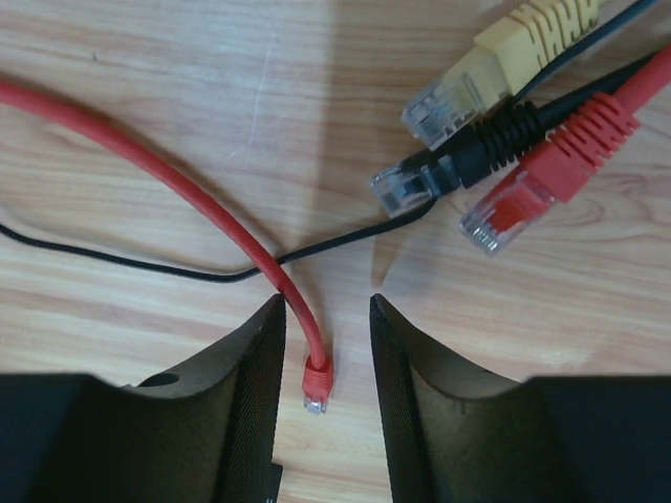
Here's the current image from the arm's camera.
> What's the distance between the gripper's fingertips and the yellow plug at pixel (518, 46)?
9.9 centimeters
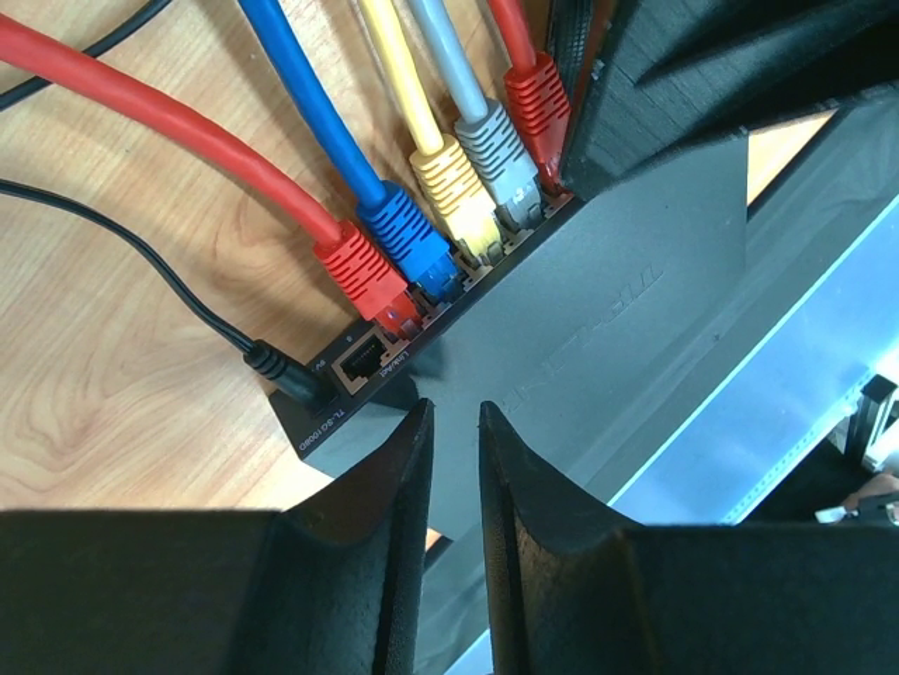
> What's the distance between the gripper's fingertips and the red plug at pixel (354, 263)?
5.1 centimeters
